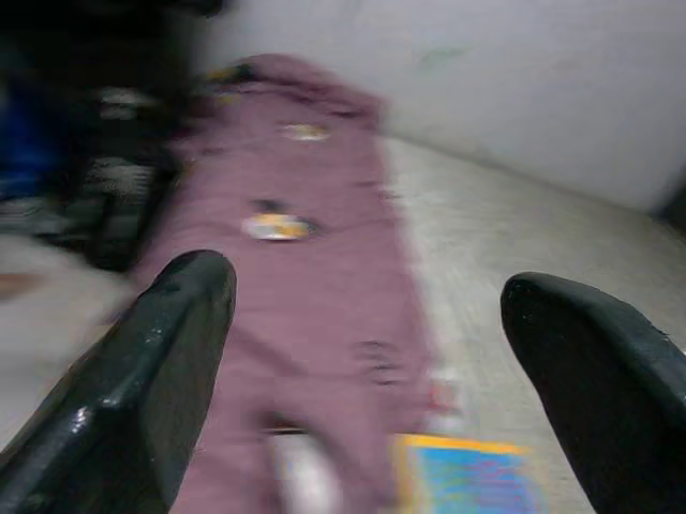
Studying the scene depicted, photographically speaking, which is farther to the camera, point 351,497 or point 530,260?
point 530,260

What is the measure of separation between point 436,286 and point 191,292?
0.730 m

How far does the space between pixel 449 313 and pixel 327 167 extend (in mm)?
432

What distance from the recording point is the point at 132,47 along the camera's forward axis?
864 millimetres

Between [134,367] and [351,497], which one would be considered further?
[351,497]

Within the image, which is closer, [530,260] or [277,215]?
[277,215]

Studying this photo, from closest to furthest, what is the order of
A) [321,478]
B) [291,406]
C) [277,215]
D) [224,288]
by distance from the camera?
1. [224,288]
2. [321,478]
3. [291,406]
4. [277,215]

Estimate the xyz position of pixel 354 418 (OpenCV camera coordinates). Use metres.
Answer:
(0.007, 0.155, 0.415)

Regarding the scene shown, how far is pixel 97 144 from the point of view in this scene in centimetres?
93.6

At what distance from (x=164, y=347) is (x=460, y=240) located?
3.068 ft

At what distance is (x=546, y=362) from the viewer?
0.281 ft

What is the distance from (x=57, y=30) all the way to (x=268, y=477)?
36.01 inches

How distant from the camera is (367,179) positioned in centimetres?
98.1

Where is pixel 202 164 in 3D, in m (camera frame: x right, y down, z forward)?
(-0.279, -0.177, 0.839)

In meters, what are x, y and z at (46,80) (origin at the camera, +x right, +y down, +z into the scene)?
(-0.612, -0.357, 0.885)

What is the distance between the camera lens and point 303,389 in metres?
0.441

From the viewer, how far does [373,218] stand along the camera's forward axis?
85.6 cm

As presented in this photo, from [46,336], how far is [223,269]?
3.295 feet

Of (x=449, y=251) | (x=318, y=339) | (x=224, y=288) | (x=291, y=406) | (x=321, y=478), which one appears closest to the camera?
(x=224, y=288)

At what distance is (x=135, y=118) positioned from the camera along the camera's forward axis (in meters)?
0.958

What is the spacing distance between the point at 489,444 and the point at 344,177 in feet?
2.020

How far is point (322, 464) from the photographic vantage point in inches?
13.99

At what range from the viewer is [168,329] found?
66mm
